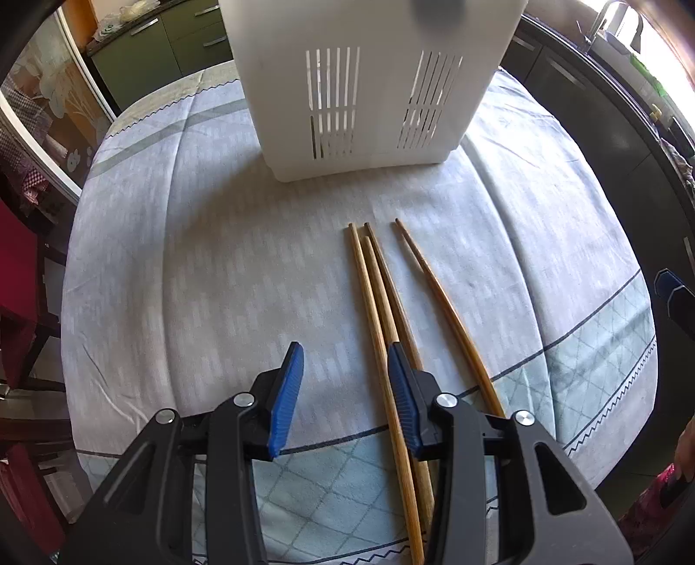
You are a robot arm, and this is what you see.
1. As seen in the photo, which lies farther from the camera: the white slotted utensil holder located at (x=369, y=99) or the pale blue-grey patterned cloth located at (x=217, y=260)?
the pale blue-grey patterned cloth
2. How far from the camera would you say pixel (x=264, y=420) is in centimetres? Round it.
7 cm
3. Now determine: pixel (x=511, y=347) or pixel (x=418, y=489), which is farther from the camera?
pixel (x=511, y=347)
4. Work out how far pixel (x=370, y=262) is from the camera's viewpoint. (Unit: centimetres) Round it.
15 cm
